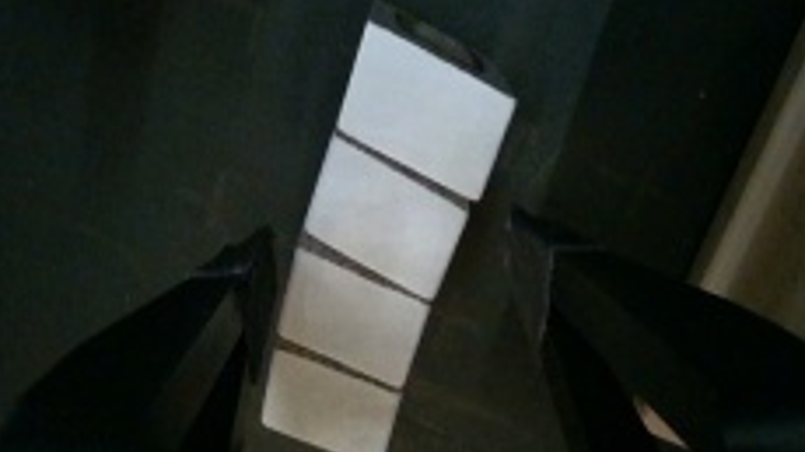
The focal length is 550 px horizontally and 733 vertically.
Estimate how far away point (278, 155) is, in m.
0.179
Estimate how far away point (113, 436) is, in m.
0.072
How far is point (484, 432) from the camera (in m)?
0.199
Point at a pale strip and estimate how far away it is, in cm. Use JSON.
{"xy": [390, 247], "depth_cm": 14.3}
